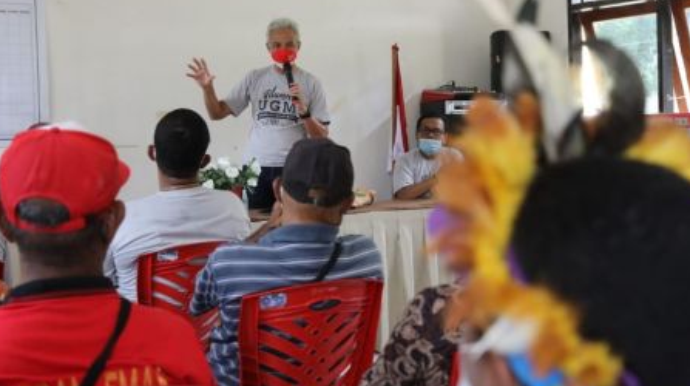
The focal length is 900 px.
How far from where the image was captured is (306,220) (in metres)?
2.21

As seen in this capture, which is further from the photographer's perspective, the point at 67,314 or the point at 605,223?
the point at 67,314

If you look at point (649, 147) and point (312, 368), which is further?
point (312, 368)

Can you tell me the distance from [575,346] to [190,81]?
214 inches

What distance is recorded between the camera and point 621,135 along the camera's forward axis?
0.76 meters

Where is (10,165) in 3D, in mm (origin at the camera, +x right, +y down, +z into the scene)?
(-513, -41, 1360)

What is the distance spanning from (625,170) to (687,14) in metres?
5.67

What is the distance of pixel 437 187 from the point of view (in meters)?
0.71

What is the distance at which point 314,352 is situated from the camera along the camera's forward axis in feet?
6.62

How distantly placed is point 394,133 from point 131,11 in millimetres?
2069

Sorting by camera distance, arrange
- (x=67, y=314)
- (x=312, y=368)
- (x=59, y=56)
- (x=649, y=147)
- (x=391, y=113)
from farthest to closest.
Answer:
(x=391, y=113)
(x=59, y=56)
(x=312, y=368)
(x=67, y=314)
(x=649, y=147)

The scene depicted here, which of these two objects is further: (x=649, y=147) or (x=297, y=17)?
(x=297, y=17)

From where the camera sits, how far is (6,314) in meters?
1.29

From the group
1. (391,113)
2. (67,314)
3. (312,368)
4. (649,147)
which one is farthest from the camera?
(391,113)

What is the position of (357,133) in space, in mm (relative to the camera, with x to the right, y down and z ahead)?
(89, -430, 6470)

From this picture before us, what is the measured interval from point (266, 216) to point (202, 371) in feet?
8.39

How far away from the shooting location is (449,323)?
78 cm

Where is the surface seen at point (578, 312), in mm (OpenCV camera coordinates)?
(162, 83, 629)

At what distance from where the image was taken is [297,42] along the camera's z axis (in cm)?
493

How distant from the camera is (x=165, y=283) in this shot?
2.57 metres

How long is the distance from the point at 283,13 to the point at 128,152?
56.5 inches

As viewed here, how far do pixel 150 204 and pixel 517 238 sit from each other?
207cm

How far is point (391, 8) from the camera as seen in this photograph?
21.5 ft
